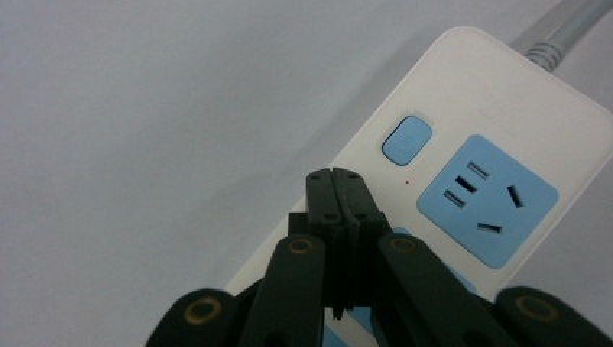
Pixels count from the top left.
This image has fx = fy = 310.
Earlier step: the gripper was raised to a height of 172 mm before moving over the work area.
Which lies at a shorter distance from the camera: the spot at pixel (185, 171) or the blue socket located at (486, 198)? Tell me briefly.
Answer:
The blue socket located at (486, 198) is nearer.
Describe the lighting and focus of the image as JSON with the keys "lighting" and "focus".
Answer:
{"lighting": "dim and soft, with faint shadows", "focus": "slightly soft, but the main shapes are clear"}
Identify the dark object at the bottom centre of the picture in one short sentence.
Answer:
It is a black two-fingered gripper with its jaws closed together.
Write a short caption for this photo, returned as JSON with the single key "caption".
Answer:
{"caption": "A black robot gripper over a white power strip with blue sockets on a pale surface"}
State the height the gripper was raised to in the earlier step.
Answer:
172 mm
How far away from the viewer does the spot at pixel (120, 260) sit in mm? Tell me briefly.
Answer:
Estimated at 150 millimeters.
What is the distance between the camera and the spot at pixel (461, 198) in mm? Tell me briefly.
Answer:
Roughly 107 millimeters.
